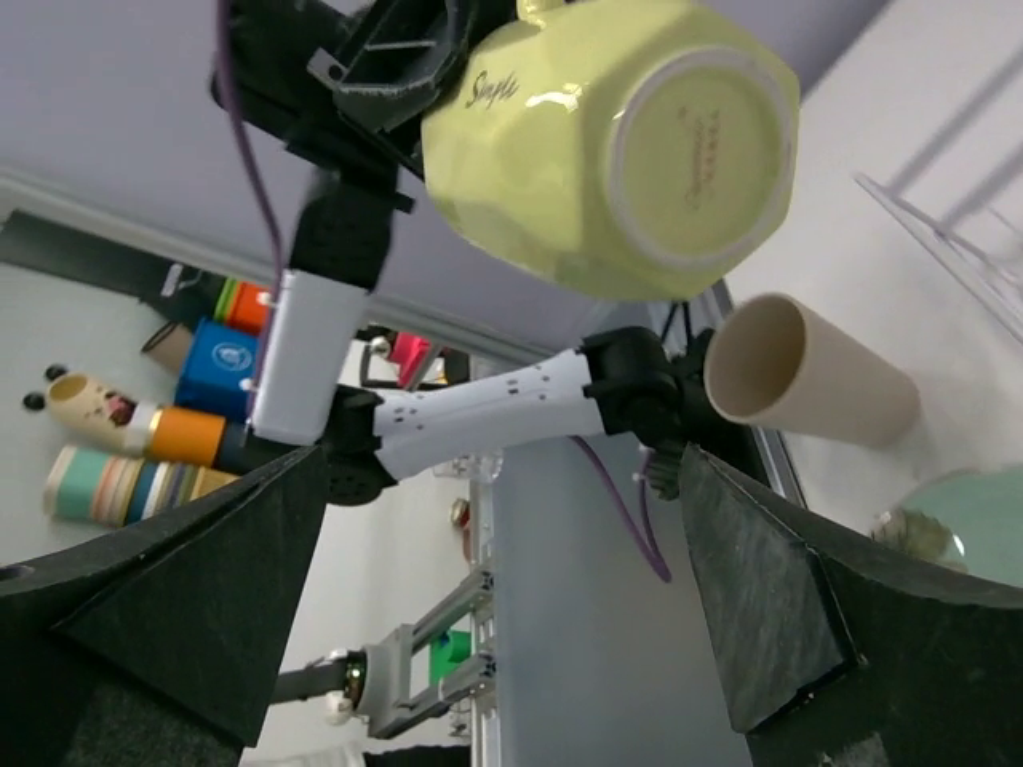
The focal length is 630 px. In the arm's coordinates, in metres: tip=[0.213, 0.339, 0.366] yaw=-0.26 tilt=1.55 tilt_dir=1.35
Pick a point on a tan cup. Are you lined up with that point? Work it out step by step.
Tan cup: at (784, 355)
Where the gripper would land if lowered vertically: right of the picture
Gap right in the picture: about -0.096 m
Gap up in the picture: about 0.213 m
Picture right, in the arm's axes = (cos(yaw), sin(yaw)) = (cos(-0.26), sin(-0.26)) = (0.966, -0.257)
Picture up, in the arm's axes = (-sin(yaw), cos(yaw)) = (0.257, 0.966)
Move = gap right * picture right + gap up * picture up = -0.096 * (0.966, -0.257) + 0.213 * (0.257, 0.966) = (-0.038, 0.230) m
New position = tip + move = (0.213, 0.339) + (-0.038, 0.230) = (0.175, 0.569) m
Distance to move = sqrt((-0.038)^2 + 0.230^2) = 0.233 m
Lined up (within 0.02 m)? 0.233 >= 0.02, so no
